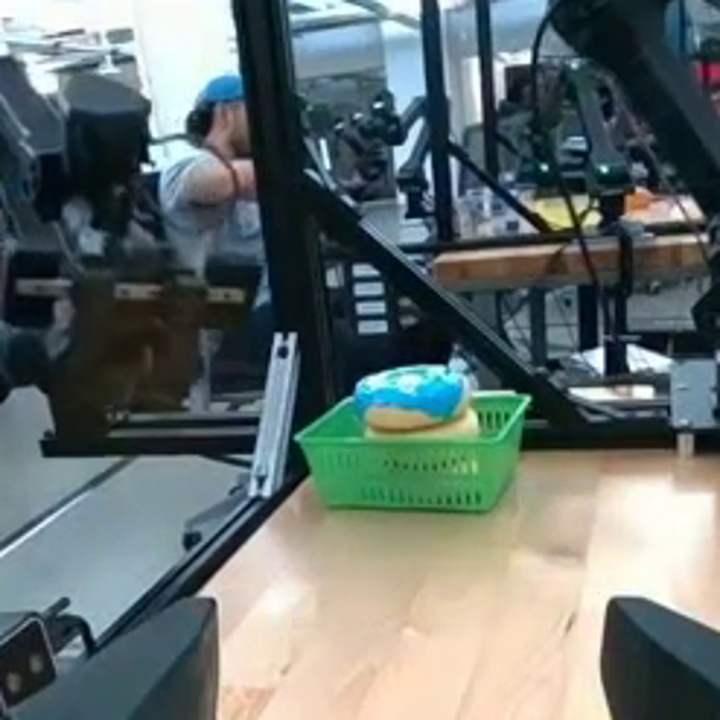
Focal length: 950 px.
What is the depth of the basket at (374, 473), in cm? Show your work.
Real size ≈ 14.7 cm
Edge pixels: (304, 451), (517, 451)
Apparent size = 517 − 304 = 213 px
Distance from the camera = focal length × real size ÷ apparent size = 950 × 14.7 ÷ 213 = 65.6 cm
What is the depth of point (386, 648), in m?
0.489
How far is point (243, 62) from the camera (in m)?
0.718
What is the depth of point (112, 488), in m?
3.262
